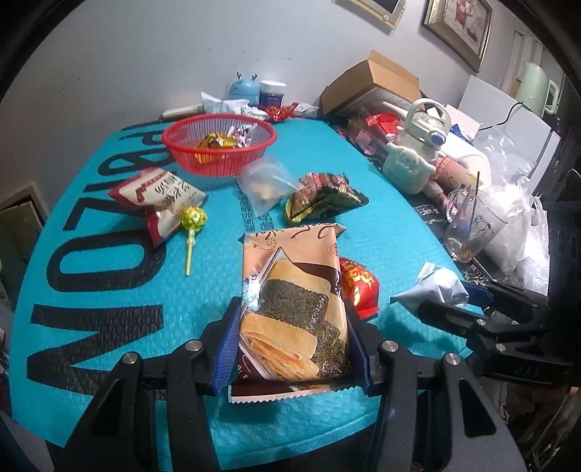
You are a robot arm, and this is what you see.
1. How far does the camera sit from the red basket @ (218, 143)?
About 30.2 centimetres
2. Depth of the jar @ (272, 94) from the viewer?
About 50.0 centimetres
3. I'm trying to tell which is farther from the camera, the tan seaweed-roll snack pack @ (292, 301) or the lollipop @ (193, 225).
The lollipop
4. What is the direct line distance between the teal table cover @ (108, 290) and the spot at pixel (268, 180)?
About 22.0 centimetres
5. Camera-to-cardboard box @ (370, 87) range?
About 42.4 centimetres
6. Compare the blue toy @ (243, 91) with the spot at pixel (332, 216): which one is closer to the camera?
The spot at pixel (332, 216)
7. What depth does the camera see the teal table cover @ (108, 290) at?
About 16.2 centimetres
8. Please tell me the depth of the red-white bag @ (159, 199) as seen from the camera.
About 18.9 centimetres
